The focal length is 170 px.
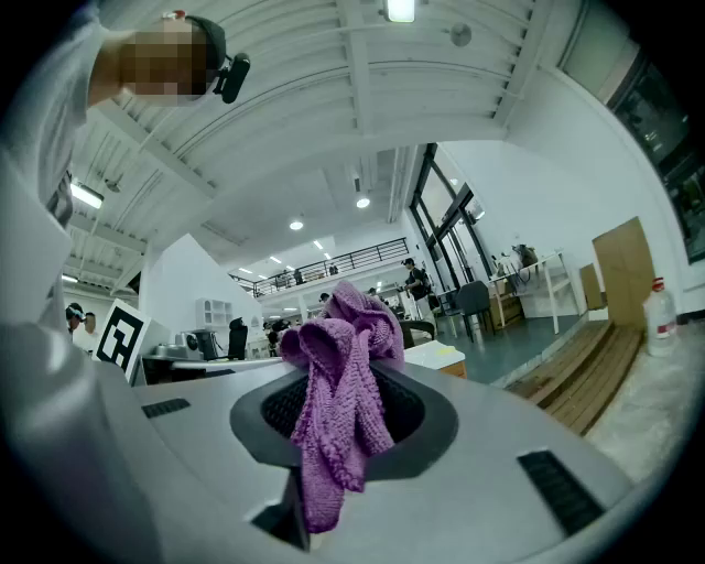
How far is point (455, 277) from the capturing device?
4.591m

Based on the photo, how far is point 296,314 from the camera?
6702 mm

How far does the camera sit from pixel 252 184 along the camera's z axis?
150.0 centimetres

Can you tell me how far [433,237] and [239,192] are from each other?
18.050 ft

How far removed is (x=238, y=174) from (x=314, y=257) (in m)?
5.633

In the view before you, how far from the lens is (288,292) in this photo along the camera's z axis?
667.8 cm

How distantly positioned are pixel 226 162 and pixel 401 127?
1.912m

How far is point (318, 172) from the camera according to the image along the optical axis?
4690 mm

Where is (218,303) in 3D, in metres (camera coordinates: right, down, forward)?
(-3.376, 0.708, 3.616)

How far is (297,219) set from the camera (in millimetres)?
6412

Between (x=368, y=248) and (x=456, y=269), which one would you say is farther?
(x=368, y=248)

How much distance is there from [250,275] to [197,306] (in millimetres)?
4499

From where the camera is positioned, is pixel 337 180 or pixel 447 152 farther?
pixel 337 180

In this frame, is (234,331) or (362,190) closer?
(234,331)

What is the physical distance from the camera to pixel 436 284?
5506mm

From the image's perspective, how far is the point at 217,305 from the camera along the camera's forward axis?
354.9cm

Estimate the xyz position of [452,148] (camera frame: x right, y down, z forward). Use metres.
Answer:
(2.029, -2.534, 2.494)

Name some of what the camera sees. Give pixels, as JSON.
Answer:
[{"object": "cloth", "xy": [356, 332]}]
